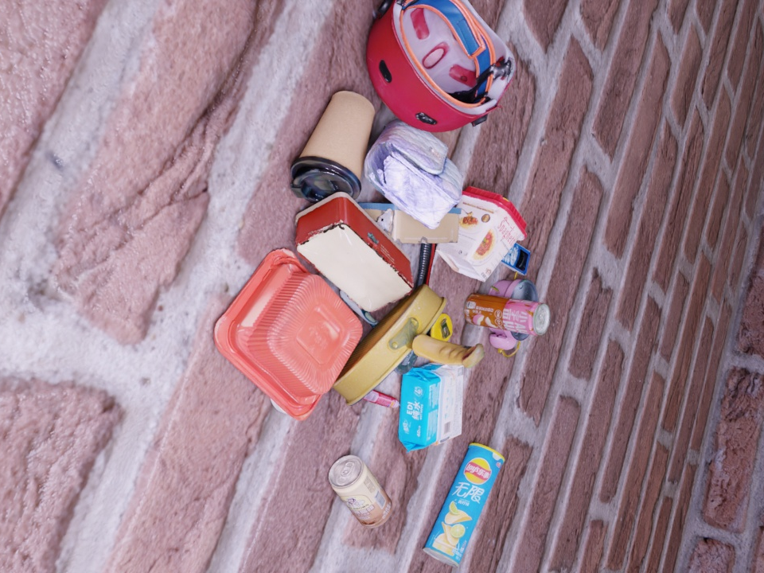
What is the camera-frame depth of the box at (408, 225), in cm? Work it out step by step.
Edges: (359, 204), (460, 210)
Real size parallel to the image plane: about 15.1 cm
Size in the image = sqrt((460 - 359)^2 + (210 - 204)^2) = 101 px
Focal length: about 730 px
Depth = focal length * real size / size in the image = 730 * 15.1 / 101 = 109.1 cm
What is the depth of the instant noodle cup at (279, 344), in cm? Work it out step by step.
Edges: (240, 290), (338, 376)
Real size parallel to the image plane: about 16.5 cm
Size in the image = sqrt((338 - 240)^2 + (376 - 290)^2) = 130 px
Depth = focal length * real size / size in the image = 730 * 16.5 / 130 = 92.7 cm
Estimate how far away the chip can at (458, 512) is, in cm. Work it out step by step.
Edges: (490, 447), (439, 560)
Real size parallel to the image plane: about 22.4 cm
Size in the image = sqrt((490 - 439)^2 + (560 - 447)^2) = 124 px
Depth = focal length * real size / size in the image = 730 * 22.4 / 124 = 131.9 cm
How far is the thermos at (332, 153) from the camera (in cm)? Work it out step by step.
Edges: (341, 90), (321, 200)
Real size parallel to the image plane: about 14.4 cm
Size in the image = sqrt((341 - 321)^2 + (200 - 90)^2) = 112 px
Depth = focal length * real size / size in the image = 730 * 14.4 / 112 = 93.9 cm
